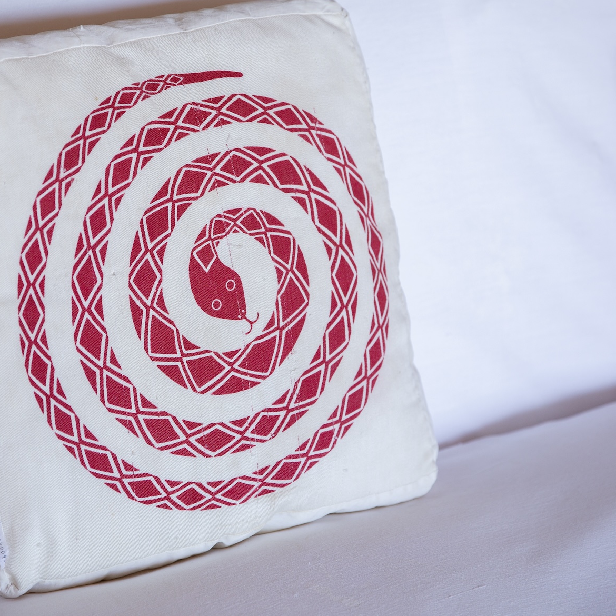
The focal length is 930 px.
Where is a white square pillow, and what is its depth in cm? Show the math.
Pixel: (159, 285)
Edges: (117, 24), (197, 550)
Size in pixels = sqrt((197 - 117)^2 + (550 - 24)^2) = 532 px
Actual size ≈ 40.0 cm
Depth = focal length * actual size / size in pixels = 930 * 40.0 / 532 = 69.9 cm
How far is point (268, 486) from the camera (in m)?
0.71
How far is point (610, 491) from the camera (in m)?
0.76
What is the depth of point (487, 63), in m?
0.94
